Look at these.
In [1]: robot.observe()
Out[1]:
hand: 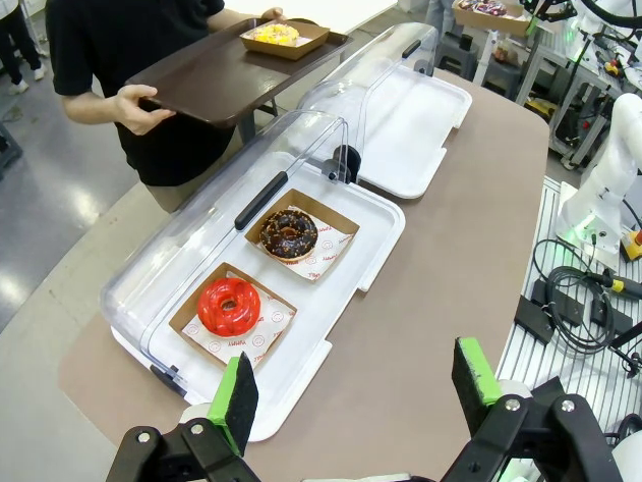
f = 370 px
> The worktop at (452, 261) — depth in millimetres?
618 mm.
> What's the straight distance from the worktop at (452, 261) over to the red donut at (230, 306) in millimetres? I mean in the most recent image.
381 mm.
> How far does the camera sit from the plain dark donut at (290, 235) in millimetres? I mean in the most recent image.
594 mm.
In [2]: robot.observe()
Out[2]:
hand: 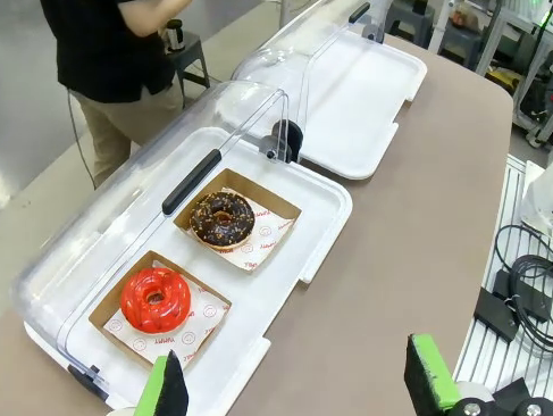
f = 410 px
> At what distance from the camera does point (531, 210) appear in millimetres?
888 mm.
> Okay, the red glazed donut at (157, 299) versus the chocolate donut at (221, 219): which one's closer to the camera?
The red glazed donut.
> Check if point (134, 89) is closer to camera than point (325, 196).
No.
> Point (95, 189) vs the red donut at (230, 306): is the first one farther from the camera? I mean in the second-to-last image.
Yes.
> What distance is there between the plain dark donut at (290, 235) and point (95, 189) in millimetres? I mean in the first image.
1545 mm.
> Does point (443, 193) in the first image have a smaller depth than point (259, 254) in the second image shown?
No.
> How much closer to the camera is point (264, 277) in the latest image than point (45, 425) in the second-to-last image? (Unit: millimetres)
457 mm.
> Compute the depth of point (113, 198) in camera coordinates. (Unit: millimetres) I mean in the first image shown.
1613 mm.
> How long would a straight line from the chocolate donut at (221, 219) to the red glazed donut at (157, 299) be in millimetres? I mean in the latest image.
151 mm.
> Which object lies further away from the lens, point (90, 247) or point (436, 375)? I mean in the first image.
Point (90, 247).
